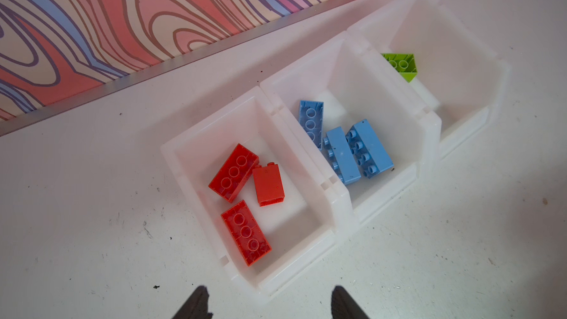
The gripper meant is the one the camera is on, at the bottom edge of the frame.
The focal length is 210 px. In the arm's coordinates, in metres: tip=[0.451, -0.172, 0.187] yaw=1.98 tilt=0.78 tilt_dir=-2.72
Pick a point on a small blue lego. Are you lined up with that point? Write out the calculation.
Small blue lego: at (311, 107)
Where the gripper would land, going straight down: (268, 274)
Offset right in the image ≈ 0.057 m
Offset up in the image ≈ 0.190 m
Image right, in the arm's axes = (cos(yaw), sin(yaw)) = (cos(1.98), sin(1.98)) = (-0.398, 0.917)
Image up, in the arm's axes = (-sin(yaw), cos(yaw)) = (-0.917, -0.398)
Move = offset right * image right + offset up * image up = 0.057 * (-0.398, 0.917) + 0.190 * (-0.917, -0.398) = (-0.197, -0.023) m
Target = tip + move = (0.451, -0.172) + (-0.197, -0.023) = (0.254, -0.195) m
Length of the move = sqrt((-0.197)^2 + (-0.023)^2) = 0.198 m
Lined up (within 0.02 m)? 0.198 >= 0.02, so no
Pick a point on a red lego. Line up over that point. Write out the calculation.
Red lego: at (239, 219)
Where the gripper would land, going straight down: (268, 274)
Offset right in the image ≈ -0.035 m
Offset up in the image ≈ 0.055 m
Image right, in the arm's axes = (cos(yaw), sin(yaw)) = (cos(1.98), sin(1.98)) = (-0.398, 0.917)
Image up, in the arm's axes = (-sin(yaw), cos(yaw)) = (-0.917, -0.398)
Move = offset right * image right + offset up * image up = -0.035 * (-0.398, 0.917) + 0.055 * (-0.917, -0.398) = (-0.037, -0.054) m
Target = tip + move = (0.451, -0.172) + (-0.037, -0.054) = (0.414, -0.226) m
Length of the move = sqrt((-0.037)^2 + (-0.054)^2) = 0.065 m
Lined up before the move (within 0.02 m)? 0.065 >= 0.02, so no
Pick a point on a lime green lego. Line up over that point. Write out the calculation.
Lime green lego: at (400, 60)
Where the gripper would land, going straight down: (268, 274)
Offset right in the image ≈ 0.193 m
Offset up in the image ≈ 0.266 m
Image right, in the arm's axes = (cos(yaw), sin(yaw)) = (cos(1.98), sin(1.98)) = (-0.398, 0.917)
Image up, in the arm's axes = (-sin(yaw), cos(yaw)) = (-0.917, -0.398)
Move = offset right * image right + offset up * image up = 0.193 * (-0.398, 0.917) + 0.266 * (-0.917, -0.398) = (-0.321, 0.071) m
Target = tip + move = (0.451, -0.172) + (-0.321, 0.071) = (0.130, -0.101) m
Length of the move = sqrt((-0.321)^2 + 0.071^2) = 0.329 m
Lined up before the move (within 0.02 m)? 0.329 >= 0.02, so no
